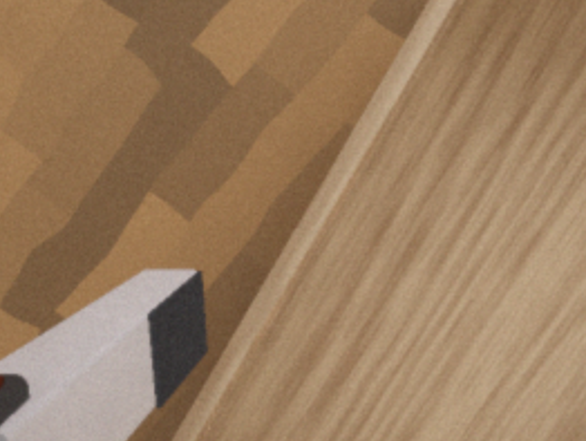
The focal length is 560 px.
Need depth of the bin located at <486, 296> from the camera.
Close to 17.0 centimetres.
How far is the bin located at <486, 296> located from pixel <298, 83>?
About 8.6 centimetres.
How much further from the camera does pixel <180, 238> appear to be than pixel <365, 48>?
Looks like 3.3 centimetres.
Report the point-to-point distance between pixel <365, 48> and pixel <180, 238>.
My estimate is 8.3 centimetres.
How far from the camera would you say pixel <298, 83> is?
The camera is 16.9 centimetres from pixel <298, 83>.
